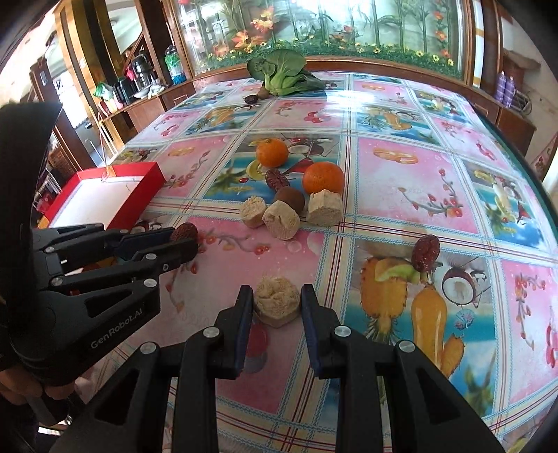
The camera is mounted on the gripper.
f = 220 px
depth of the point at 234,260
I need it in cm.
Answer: 14.8 centimeters
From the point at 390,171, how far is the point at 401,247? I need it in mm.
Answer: 88 millimeters
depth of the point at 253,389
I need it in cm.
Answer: 9.3 centimeters
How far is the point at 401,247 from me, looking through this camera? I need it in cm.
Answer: 13.3 centimeters
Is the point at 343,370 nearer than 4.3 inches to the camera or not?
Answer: yes
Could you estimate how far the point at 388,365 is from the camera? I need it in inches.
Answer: 2.4 inches
